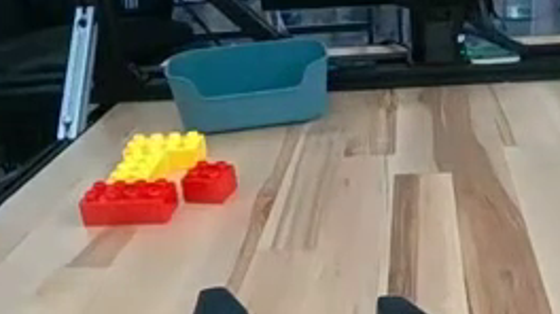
(1) Which has the larger depth value, pixel (372, 88) or pixel (327, 164)?
Solution: Pixel (372, 88)
(2) Which has the larger depth value, pixel (202, 100) or pixel (9, 278)?
Solution: Pixel (202, 100)
(3) Which has the larger depth value, pixel (459, 247) or pixel (308, 83)?
Solution: Pixel (308, 83)
(4) Give me the depth of pixel (548, 225). I need it in millimetres. No need to be exact.
Solution: Roughly 436 mm
(5) If I drew a straight line from pixel (372, 88) to pixel (202, 100), how long would it be? I need it in millimetres. No need to be exact.
Solution: Roughly 201 mm
